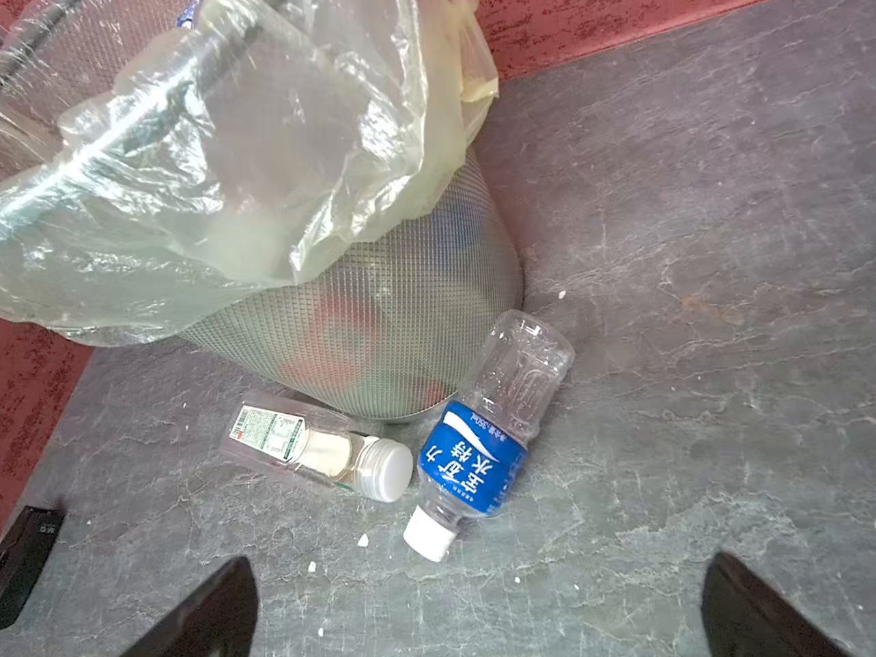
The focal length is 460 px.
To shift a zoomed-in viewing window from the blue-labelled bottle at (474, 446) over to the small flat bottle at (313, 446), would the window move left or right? left
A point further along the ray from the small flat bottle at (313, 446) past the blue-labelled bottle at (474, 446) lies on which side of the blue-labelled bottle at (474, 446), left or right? right
